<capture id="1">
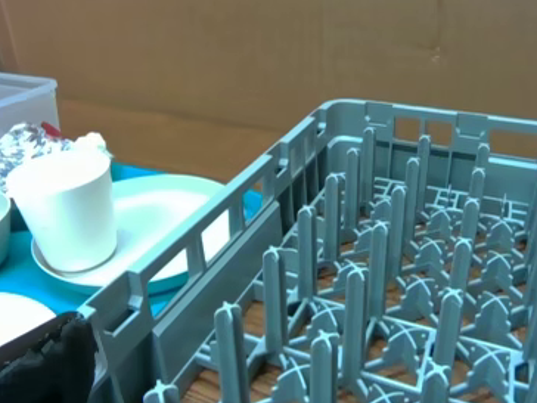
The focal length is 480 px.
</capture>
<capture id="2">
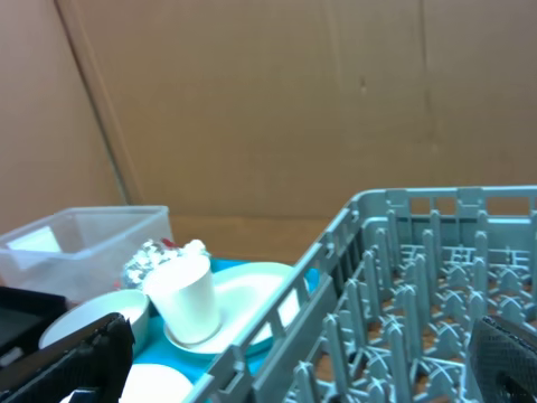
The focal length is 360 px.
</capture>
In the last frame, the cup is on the left.
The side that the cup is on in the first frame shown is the left.
